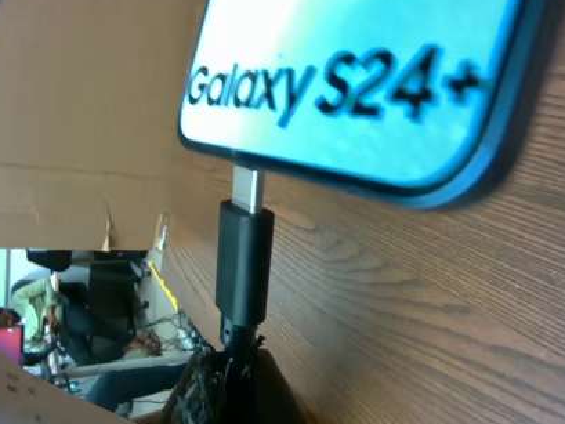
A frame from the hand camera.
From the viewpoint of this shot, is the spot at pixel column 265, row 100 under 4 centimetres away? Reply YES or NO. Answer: NO.
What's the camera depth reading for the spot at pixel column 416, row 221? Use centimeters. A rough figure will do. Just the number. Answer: 36
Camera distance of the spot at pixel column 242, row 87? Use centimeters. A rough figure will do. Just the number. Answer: 8
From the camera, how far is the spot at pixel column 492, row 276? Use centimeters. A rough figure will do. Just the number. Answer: 31
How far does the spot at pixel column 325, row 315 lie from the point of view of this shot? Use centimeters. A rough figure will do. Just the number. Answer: 46
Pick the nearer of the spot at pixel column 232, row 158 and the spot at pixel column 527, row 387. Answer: spot at pixel column 232, row 158
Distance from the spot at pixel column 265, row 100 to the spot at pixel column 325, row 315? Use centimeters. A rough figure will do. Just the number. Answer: 40
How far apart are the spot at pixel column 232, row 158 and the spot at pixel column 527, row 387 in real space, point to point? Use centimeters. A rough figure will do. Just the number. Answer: 29
